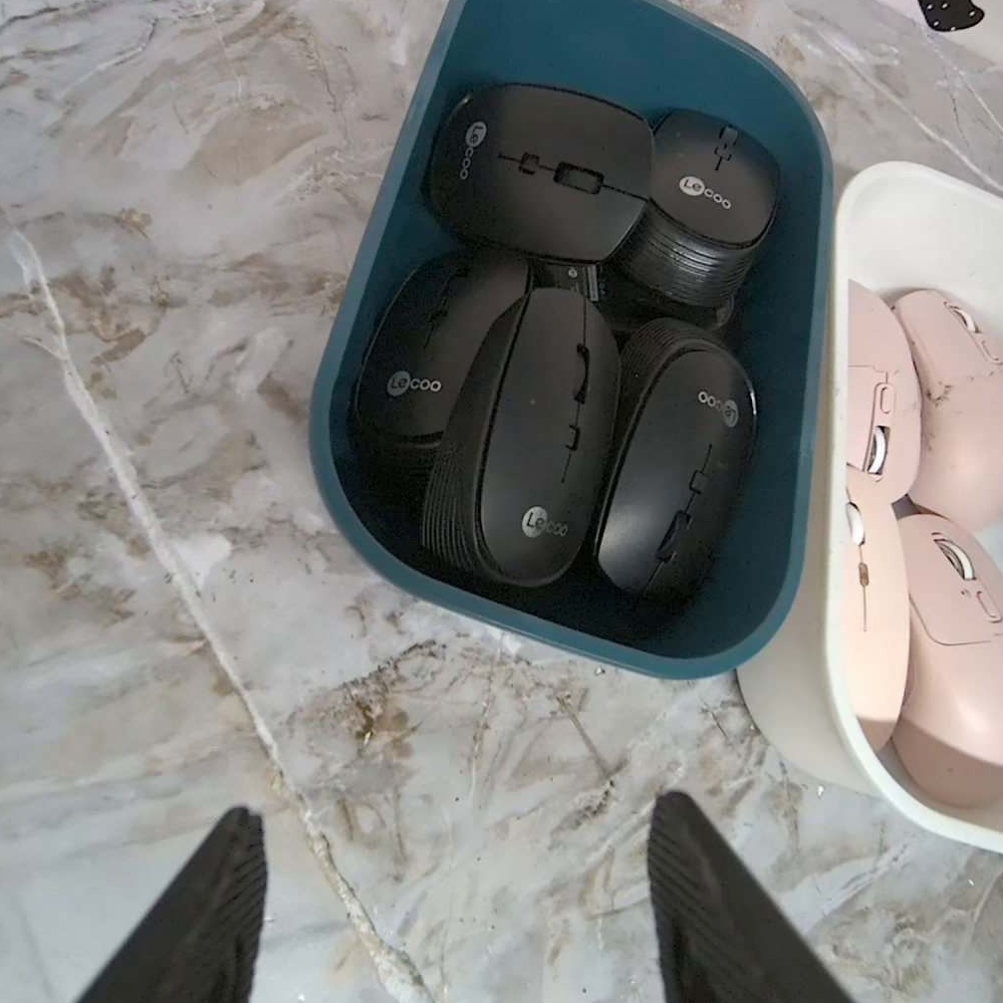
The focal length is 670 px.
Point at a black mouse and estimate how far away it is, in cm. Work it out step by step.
Pixel: (513, 489)
Edges: (486, 578), (576, 292)
Span in the image = √((576 - 486)² + (578 - 292)²) = 300 px
True span ≈ 8.8 cm
Distance from the camera = focal length × true span / span in the image = 670 × 8.8 / 300 = 19.7 cm
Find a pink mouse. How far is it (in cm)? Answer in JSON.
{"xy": [971, 704], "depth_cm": 25.8}
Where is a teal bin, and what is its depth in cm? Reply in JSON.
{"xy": [547, 20], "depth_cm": 27.6}
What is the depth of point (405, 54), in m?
0.32
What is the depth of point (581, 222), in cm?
24.3
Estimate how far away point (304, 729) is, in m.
0.23
